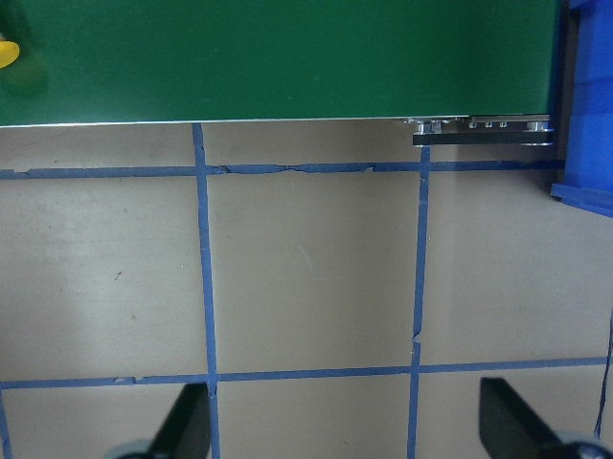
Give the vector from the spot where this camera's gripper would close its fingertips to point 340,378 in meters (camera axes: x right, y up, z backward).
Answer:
(0.026, -0.118, -0.367)

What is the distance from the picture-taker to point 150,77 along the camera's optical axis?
0.375m

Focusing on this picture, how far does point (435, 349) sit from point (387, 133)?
0.848 feet

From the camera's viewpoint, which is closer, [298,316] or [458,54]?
[458,54]

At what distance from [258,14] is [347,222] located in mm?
224

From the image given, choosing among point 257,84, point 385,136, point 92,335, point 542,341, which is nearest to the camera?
point 257,84

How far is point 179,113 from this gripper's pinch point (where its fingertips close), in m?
0.298

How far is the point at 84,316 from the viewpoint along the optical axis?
49.4 cm

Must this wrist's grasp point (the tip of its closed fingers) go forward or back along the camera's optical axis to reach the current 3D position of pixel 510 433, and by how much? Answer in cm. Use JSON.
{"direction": "back", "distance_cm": 3.8}

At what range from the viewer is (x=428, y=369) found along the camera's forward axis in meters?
0.531

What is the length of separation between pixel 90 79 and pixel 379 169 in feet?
0.937

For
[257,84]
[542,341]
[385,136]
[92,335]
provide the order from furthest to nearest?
1. [542,341]
2. [92,335]
3. [385,136]
4. [257,84]

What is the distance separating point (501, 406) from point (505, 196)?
1.330 feet

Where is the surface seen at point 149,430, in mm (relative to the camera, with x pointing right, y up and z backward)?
(-188, -240, -529)

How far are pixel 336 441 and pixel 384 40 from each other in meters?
0.453

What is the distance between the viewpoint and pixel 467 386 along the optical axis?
21.21 inches

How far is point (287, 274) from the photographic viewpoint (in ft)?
1.628

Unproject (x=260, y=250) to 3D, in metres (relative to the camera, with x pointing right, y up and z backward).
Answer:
(-0.053, -0.022, -0.488)

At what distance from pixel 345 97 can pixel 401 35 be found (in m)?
0.070

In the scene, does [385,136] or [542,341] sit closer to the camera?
[385,136]

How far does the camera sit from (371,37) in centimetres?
37.9

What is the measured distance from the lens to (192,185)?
0.469 meters

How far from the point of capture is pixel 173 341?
1.661 feet

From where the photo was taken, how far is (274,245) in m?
0.488

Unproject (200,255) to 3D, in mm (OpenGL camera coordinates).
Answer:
(-118, -29, -486)

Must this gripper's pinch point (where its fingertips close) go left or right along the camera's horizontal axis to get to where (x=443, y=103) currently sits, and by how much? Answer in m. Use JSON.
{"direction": "right", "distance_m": 0.108}

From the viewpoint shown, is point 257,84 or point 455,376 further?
point 455,376
